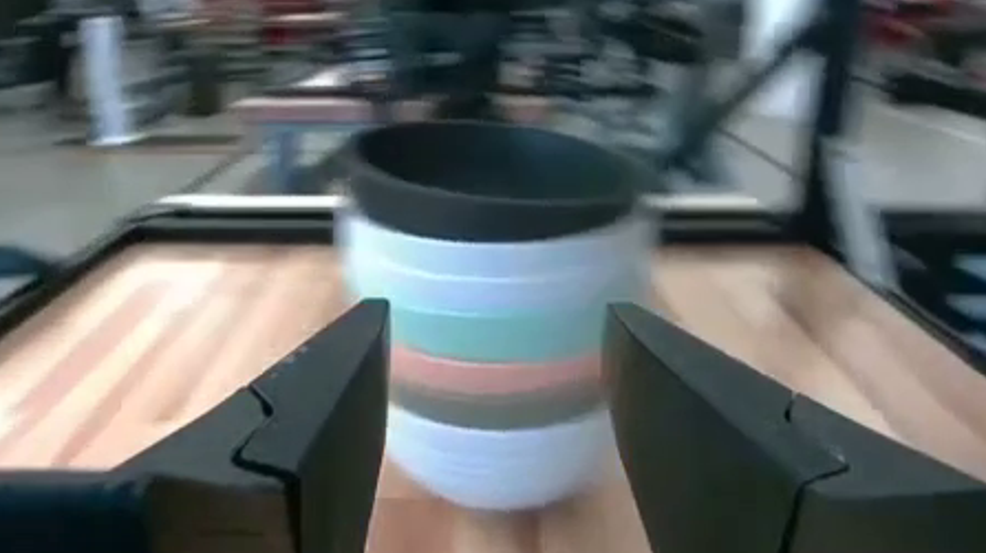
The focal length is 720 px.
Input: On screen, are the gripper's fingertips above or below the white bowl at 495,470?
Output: above
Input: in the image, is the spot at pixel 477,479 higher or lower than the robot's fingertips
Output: lower
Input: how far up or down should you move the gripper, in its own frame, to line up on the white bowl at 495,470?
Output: down: 166 mm
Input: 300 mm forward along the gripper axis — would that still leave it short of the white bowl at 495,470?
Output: no
